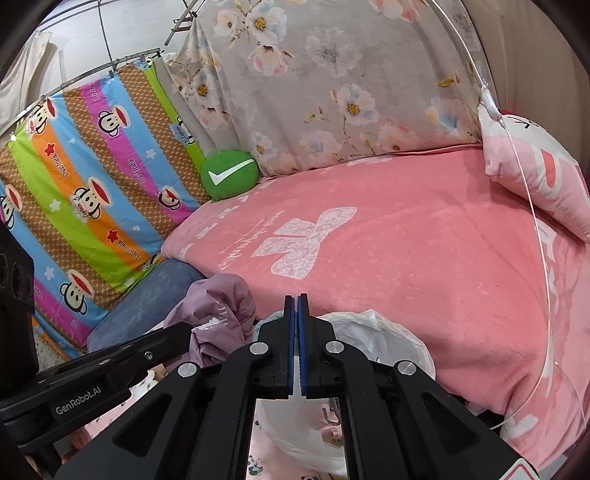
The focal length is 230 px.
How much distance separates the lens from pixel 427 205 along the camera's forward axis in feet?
1.51

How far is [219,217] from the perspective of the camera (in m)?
1.02

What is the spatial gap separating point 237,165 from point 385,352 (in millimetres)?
1214

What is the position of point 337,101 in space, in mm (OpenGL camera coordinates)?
(158, 559, -733)

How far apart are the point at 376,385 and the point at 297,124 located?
3.396 feet

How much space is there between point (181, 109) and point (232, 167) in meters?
0.50

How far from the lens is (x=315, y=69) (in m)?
0.67

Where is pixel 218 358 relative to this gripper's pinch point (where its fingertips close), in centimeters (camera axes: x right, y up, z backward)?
(-5.2, -3.4, -0.1)

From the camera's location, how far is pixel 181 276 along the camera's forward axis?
862 millimetres

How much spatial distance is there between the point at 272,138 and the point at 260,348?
113.1cm

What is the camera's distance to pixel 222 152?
126.0 centimetres

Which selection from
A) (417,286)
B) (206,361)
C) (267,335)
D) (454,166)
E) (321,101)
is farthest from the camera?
(321,101)

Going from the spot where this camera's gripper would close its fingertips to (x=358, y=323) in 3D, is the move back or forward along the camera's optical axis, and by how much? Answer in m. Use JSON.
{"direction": "forward", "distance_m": 0.211}

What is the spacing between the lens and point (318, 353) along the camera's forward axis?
0.262 ft

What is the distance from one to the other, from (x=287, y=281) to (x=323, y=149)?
2.349 feet

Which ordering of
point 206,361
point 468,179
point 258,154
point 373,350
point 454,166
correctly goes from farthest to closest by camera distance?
point 258,154
point 454,166
point 468,179
point 373,350
point 206,361

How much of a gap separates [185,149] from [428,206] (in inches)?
50.25

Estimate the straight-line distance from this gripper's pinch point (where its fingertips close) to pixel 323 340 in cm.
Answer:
4.3

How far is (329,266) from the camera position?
456mm

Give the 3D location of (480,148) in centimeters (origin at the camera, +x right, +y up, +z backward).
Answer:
(62.6, 34.1, -53.4)

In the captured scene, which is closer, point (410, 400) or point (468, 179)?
point (410, 400)

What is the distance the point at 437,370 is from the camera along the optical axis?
0.882 feet

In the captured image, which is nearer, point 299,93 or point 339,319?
point 339,319

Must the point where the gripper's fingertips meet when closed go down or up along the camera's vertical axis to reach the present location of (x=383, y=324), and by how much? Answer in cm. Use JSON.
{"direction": "down", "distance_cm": 7.6}

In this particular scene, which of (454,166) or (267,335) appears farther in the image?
(454,166)

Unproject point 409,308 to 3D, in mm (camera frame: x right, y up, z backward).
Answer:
(169, -89, -304)

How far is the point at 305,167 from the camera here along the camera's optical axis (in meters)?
1.11
